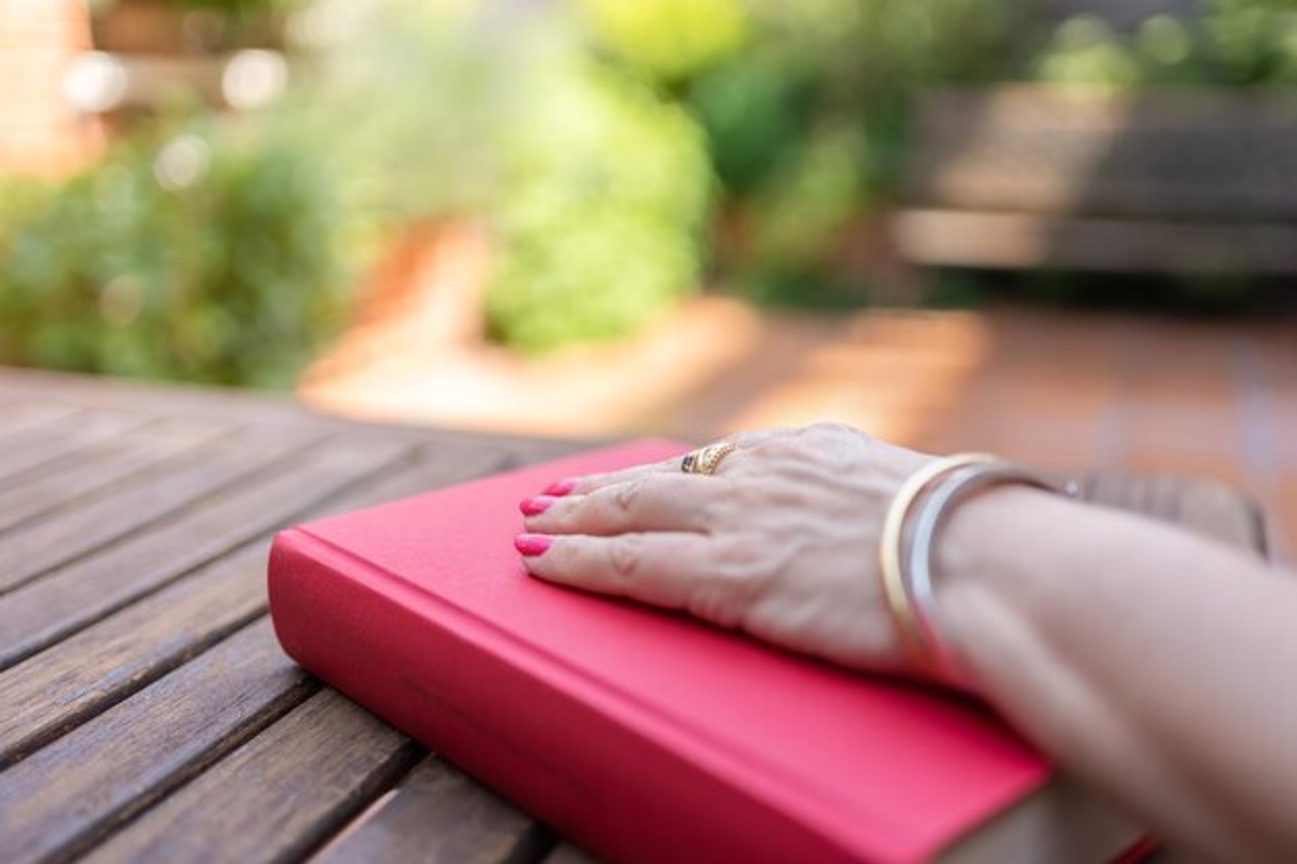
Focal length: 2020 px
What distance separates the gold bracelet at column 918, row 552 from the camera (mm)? 620 mm
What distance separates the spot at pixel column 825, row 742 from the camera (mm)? 594 mm
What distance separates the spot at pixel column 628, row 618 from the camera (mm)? 677 mm
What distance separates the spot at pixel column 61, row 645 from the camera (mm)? 809 mm
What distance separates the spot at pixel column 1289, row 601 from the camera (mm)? 591 mm
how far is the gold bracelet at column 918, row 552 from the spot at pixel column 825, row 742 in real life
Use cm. 6.8 cm
